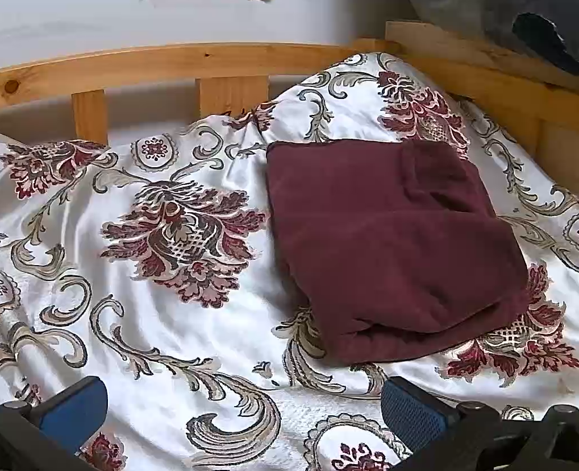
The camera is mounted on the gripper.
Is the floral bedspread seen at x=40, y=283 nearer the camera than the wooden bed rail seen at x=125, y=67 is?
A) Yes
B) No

A

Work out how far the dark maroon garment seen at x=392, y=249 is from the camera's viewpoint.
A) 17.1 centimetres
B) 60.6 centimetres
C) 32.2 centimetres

C

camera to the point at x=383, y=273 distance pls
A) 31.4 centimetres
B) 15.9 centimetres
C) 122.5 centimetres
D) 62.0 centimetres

A

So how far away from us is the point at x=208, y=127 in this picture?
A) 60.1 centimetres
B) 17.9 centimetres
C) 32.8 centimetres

A

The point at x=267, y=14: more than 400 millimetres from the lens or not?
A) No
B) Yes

B

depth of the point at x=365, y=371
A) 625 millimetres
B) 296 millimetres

B

